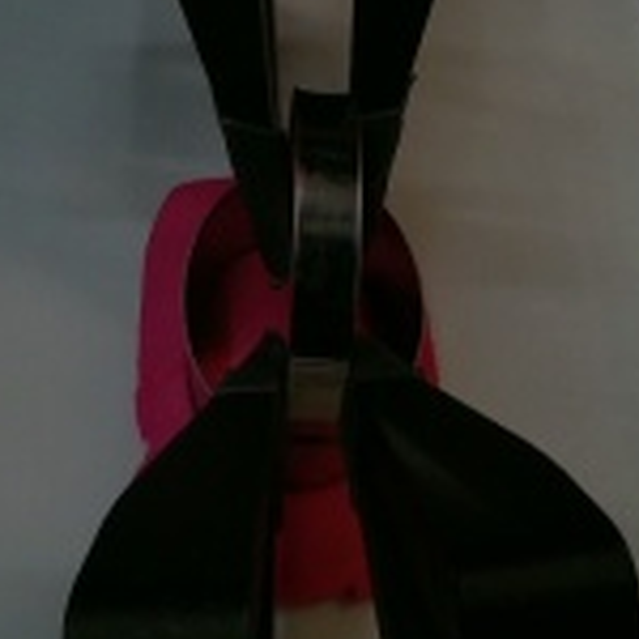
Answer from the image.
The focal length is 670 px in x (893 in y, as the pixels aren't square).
in the picture how much farther away the point at (402, 394) is than the point at (185, 534)
Give it in millimeters. Return JSON.
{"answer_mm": 34}
Find the distance between the point at (27, 636) and the point at (104, 483). Give it in millimeters. Return JSON.
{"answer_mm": 27}
distance from camera to the point at (419, 436)? Give it in millimeters. Return JSON.
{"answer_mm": 103}
Camera distance of the point at (104, 483)? Give it in millimeters. Return JSON.
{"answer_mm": 146}
So how far away from us is the point at (27, 636) in this picture? Give it in millimeters. Return JSON.
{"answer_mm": 135}
